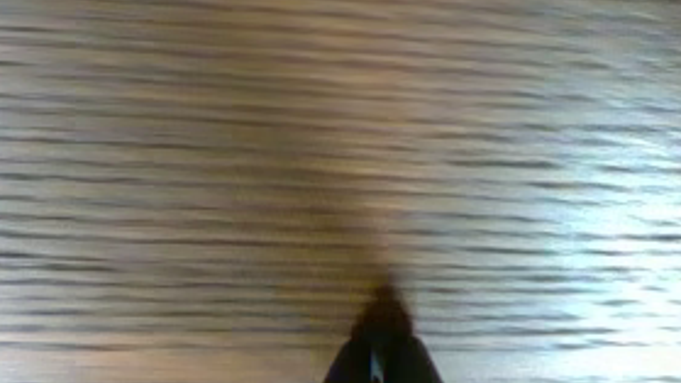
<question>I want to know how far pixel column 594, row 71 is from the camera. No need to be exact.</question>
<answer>8 cm</answer>
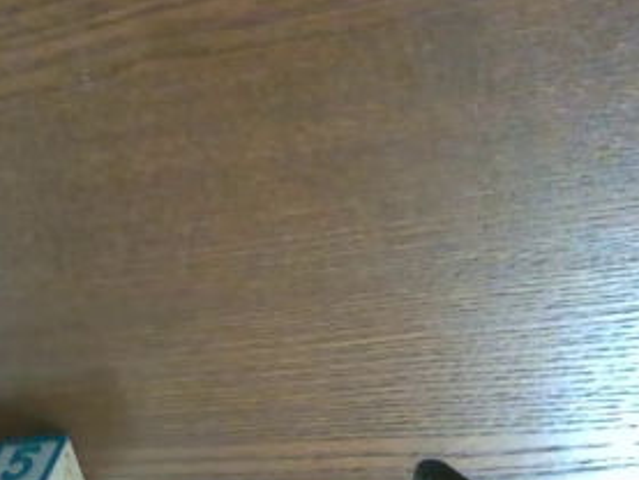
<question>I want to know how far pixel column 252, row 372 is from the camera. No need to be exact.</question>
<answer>26 cm</answer>
